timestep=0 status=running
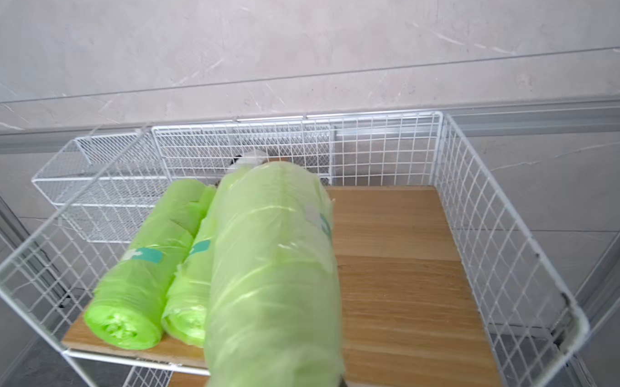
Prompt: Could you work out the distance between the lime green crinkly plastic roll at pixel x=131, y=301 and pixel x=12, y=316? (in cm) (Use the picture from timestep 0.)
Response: 81.7 cm

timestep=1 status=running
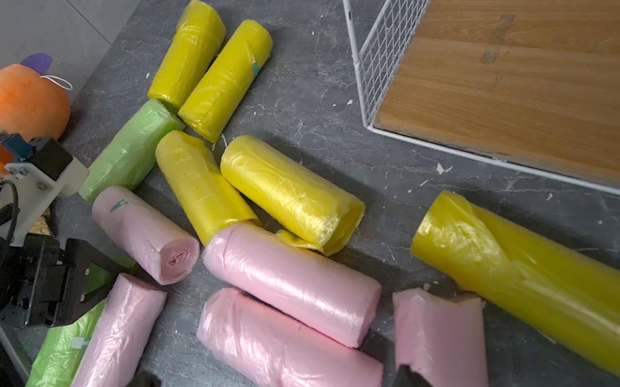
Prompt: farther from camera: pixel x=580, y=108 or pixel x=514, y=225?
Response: Pixel x=580, y=108

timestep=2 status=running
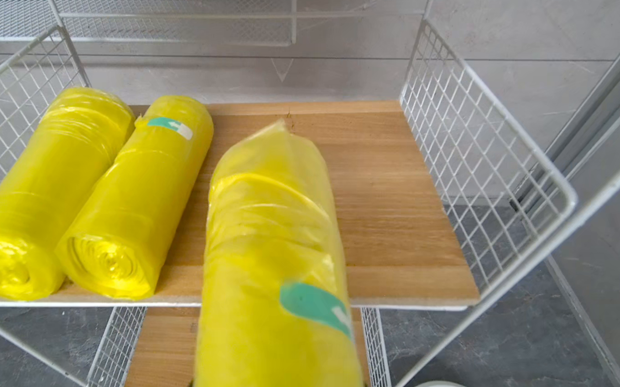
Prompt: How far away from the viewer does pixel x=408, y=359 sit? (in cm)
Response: 39.1 cm

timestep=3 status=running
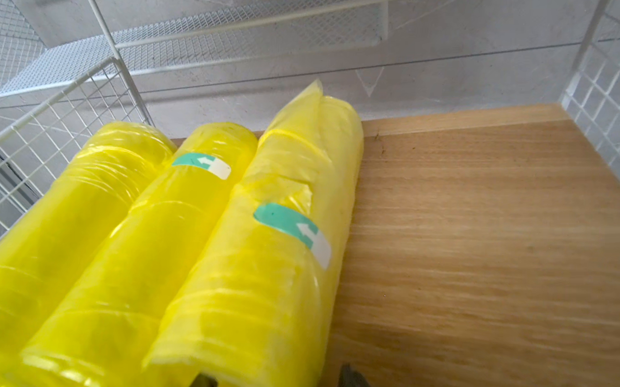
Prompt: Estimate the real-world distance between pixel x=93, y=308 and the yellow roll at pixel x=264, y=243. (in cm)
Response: 5.6 cm

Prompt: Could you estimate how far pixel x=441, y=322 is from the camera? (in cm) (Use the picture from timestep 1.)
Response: 19.3 cm

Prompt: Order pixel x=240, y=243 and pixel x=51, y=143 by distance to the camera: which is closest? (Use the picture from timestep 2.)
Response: Pixel x=240, y=243

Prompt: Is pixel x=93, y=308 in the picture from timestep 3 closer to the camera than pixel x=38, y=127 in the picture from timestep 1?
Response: Yep

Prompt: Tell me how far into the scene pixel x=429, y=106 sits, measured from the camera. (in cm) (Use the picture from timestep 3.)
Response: 36.6 cm

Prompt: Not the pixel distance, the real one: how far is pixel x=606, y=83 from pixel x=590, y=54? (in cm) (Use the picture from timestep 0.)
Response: 4.3 cm

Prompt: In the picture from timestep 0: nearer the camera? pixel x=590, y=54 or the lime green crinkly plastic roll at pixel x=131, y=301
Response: The lime green crinkly plastic roll at pixel x=131, y=301

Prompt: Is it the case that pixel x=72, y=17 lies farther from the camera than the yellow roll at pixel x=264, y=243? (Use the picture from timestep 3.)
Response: Yep

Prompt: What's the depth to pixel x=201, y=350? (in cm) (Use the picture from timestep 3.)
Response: 6.6 cm

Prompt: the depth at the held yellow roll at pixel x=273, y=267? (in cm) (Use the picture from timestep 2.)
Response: 8.5 cm

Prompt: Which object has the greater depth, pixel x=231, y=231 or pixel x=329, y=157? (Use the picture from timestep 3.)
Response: Pixel x=329, y=157

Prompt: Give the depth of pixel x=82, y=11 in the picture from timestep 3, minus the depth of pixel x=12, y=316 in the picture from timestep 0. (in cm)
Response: -31.1 cm

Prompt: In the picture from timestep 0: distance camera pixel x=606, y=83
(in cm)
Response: 39.6 cm

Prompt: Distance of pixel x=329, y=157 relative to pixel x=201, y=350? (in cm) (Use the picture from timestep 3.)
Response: 8.7 cm

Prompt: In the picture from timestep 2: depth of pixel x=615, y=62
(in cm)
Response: 44.5 cm

